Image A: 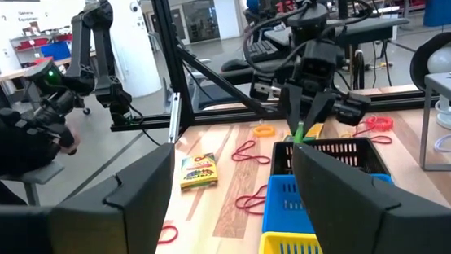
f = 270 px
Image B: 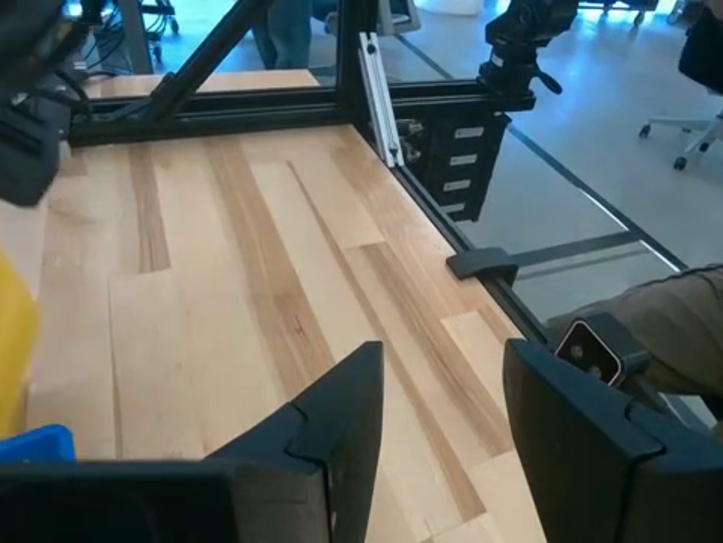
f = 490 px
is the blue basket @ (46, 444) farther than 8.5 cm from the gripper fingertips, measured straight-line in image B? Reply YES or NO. YES
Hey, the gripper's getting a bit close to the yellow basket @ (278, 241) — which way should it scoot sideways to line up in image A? right
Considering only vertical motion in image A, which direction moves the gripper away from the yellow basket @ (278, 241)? up
